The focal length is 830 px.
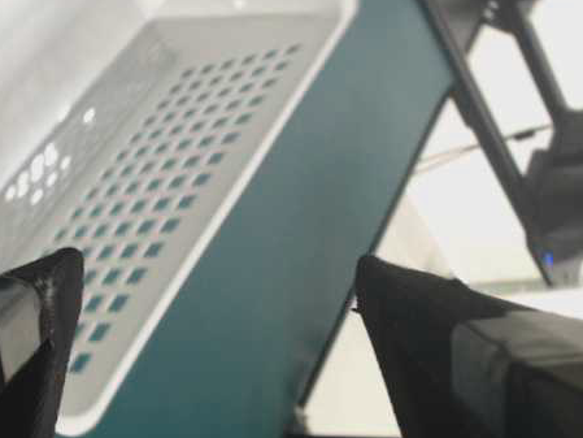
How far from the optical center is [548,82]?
0.912m

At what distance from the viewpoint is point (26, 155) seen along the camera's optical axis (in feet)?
1.374

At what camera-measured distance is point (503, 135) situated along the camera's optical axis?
2.719 ft

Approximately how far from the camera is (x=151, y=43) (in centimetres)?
48.8

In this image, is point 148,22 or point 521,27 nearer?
point 148,22

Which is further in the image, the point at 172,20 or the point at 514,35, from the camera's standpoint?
the point at 514,35

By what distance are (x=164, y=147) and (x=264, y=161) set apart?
0.157 m

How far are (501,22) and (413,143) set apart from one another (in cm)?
22.6

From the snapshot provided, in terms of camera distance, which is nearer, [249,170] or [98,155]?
[249,170]

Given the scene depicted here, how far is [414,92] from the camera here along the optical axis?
739 millimetres

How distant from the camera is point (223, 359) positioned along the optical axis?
0.522 metres

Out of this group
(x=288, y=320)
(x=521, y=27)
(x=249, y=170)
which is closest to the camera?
(x=249, y=170)

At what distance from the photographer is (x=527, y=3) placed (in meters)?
0.865

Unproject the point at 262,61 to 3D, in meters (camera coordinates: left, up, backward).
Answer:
(0.015, 0.084, -0.441)

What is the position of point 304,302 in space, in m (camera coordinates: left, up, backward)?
(-0.009, -0.059, -0.591)

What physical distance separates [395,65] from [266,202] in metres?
0.217

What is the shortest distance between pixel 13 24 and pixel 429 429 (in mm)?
355

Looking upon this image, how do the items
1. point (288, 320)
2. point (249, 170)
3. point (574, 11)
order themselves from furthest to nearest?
1. point (574, 11)
2. point (288, 320)
3. point (249, 170)

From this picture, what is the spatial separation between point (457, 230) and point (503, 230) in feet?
0.350

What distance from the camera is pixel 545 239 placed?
85.1 centimetres

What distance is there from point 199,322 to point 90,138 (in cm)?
13.5

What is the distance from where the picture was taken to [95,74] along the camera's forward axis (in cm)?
46.0

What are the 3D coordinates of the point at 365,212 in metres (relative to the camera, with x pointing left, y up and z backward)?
(-0.059, 0.005, -0.662)
